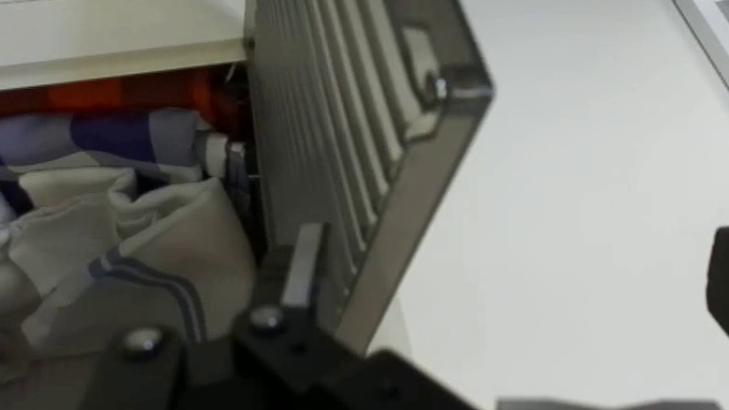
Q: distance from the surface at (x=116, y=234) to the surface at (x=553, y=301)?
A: 38.4 centimetres
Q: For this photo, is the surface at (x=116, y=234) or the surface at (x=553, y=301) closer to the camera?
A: the surface at (x=116, y=234)
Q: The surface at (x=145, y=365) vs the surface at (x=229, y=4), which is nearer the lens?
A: the surface at (x=145, y=365)
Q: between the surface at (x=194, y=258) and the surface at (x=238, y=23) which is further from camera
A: the surface at (x=194, y=258)
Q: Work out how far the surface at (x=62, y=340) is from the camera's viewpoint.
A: 43.8 centimetres
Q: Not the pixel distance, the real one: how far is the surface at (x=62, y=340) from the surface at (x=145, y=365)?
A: 37.2 centimetres
